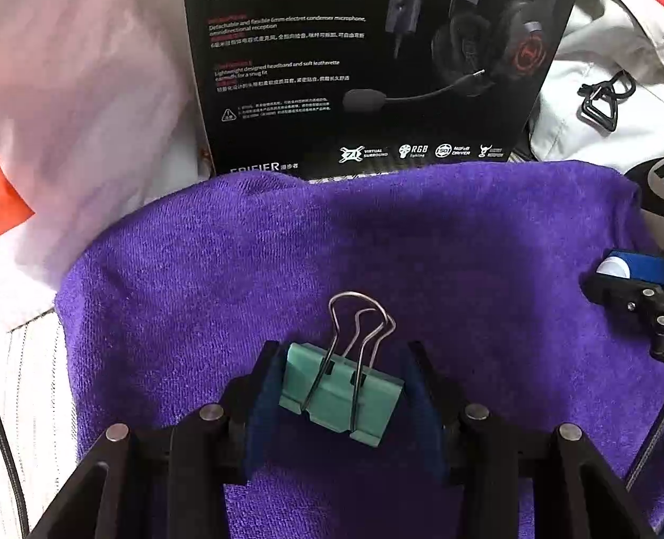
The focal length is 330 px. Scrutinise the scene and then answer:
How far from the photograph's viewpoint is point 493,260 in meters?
0.16

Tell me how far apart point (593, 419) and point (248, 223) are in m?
0.19

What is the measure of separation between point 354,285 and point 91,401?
12.0 centimetres

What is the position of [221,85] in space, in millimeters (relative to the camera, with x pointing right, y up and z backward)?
(-52, 86, -128)

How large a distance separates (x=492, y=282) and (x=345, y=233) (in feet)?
0.26

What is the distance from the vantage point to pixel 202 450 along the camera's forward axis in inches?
2.48

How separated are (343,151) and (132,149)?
0.12 metres

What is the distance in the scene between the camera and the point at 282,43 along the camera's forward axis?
4.65 inches

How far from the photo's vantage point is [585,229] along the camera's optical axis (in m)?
0.17

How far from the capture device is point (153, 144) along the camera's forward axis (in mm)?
127

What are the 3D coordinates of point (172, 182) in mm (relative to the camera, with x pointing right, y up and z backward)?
(-82, 44, -149)

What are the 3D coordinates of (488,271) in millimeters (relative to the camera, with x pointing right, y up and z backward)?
(81, -1, -156)

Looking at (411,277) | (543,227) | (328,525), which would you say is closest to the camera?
(328,525)

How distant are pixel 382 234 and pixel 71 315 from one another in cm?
14.5

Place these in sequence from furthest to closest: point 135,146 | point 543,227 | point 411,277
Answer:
point 543,227
point 411,277
point 135,146

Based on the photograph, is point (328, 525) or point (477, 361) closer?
point (328, 525)

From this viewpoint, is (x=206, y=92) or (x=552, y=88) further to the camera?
(x=552, y=88)

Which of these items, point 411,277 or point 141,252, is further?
point 411,277

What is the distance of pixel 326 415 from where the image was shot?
0.355ft

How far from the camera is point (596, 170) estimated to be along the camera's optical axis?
164 mm

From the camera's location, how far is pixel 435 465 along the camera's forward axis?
6.9 cm

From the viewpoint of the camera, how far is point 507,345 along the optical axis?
0.14 metres

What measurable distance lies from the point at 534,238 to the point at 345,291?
4.77 inches
